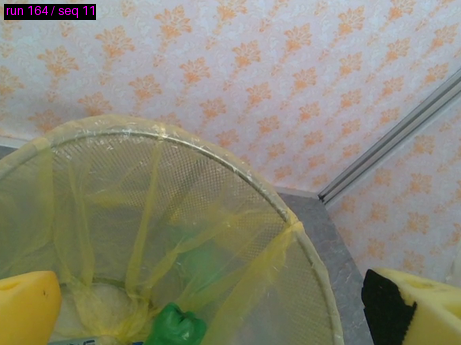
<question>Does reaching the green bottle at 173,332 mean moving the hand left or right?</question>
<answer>Left</answer>
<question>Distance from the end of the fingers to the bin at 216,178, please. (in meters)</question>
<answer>About 0.22 m</answer>
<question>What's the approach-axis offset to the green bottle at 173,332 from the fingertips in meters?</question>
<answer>About 0.16 m</answer>
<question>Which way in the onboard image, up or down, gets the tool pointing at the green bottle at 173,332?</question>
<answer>Down</answer>
